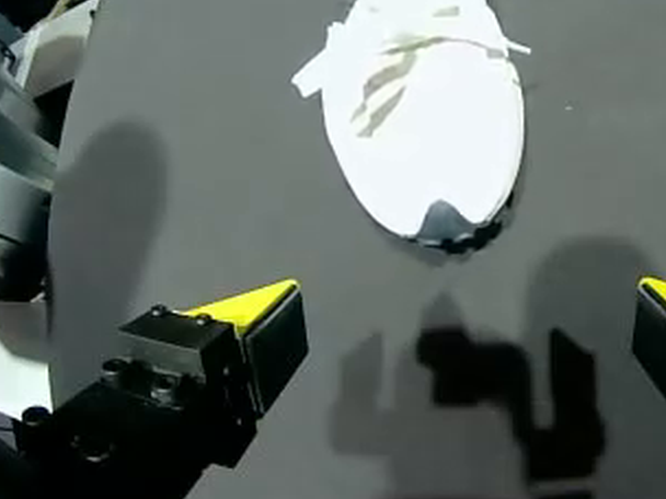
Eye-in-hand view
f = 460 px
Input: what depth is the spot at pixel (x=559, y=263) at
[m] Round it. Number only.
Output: 0.22
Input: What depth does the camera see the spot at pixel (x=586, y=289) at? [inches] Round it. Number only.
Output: 8
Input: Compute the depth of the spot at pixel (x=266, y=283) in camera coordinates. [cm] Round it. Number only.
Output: 27
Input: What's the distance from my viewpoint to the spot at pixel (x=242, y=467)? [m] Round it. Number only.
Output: 0.26
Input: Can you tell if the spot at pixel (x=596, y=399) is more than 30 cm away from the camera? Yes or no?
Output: No
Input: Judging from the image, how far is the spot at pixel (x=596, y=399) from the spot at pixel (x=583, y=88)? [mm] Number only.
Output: 177
